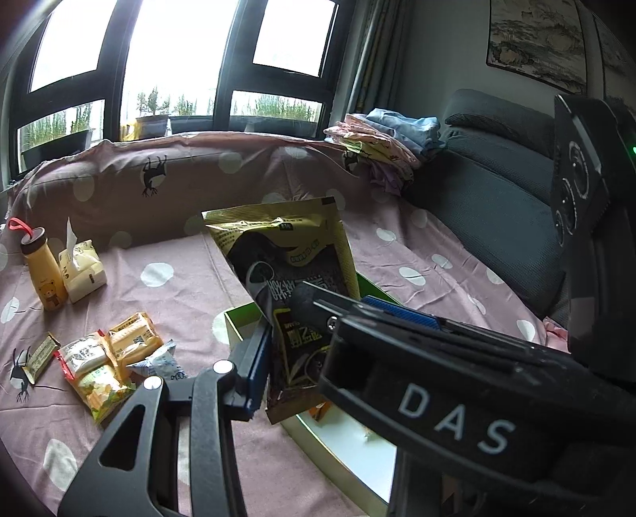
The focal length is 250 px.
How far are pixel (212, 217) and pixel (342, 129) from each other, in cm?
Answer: I get 82.5 centimeters.
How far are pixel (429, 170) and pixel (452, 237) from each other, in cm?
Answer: I get 30.1 centimeters.
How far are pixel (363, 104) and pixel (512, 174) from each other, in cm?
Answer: I get 88.1 centimeters.
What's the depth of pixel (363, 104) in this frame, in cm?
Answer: The camera is 114.9 centimeters from pixel (363, 104).
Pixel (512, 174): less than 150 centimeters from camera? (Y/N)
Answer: Y.
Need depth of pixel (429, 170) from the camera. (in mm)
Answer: Around 822 millimeters.
